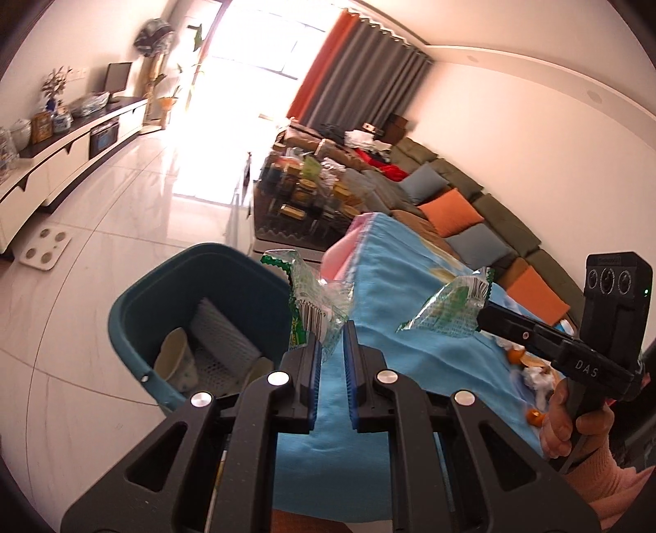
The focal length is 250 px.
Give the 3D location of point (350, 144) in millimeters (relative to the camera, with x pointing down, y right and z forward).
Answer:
(-1403, 215, 2724)

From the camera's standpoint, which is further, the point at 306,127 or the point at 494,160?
the point at 306,127

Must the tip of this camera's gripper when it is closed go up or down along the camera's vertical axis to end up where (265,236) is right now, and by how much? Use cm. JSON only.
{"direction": "up", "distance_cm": 12.9}

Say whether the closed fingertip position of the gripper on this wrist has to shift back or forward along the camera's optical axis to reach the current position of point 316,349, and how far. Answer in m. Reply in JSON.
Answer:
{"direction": "back", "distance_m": 0.039}

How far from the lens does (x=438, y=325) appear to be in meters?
0.148

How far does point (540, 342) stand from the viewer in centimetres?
12.0

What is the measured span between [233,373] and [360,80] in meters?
3.760

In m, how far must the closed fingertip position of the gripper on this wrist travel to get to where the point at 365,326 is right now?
0.111

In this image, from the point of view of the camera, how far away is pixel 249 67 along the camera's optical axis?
2594 millimetres

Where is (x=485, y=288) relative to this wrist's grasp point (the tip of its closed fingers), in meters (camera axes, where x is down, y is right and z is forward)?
(-0.018, 0.106, 0.020)

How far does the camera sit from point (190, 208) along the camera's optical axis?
4.544ft

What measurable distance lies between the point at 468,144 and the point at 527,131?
755 millimetres

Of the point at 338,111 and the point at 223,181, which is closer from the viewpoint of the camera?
the point at 223,181

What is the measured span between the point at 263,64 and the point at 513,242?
3.711 m

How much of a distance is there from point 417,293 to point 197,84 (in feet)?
11.881

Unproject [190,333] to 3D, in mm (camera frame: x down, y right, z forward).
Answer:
(107, -217, 330)

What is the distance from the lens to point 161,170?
5.035 feet

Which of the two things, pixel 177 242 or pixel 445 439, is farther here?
pixel 177 242

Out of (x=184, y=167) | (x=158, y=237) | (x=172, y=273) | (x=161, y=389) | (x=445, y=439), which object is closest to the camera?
(x=445, y=439)

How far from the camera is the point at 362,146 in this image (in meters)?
2.712

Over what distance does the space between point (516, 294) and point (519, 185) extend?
3.584 feet

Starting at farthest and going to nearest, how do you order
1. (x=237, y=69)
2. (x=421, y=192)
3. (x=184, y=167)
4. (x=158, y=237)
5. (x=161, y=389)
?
(x=237, y=69), (x=421, y=192), (x=184, y=167), (x=158, y=237), (x=161, y=389)

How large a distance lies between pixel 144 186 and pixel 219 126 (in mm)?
2033

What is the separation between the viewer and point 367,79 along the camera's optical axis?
2.845 m

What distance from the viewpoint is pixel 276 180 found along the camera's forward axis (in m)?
1.104

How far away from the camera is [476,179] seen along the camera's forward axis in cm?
211.5

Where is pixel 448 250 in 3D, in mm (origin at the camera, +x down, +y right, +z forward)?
(-98, 815, 1632)
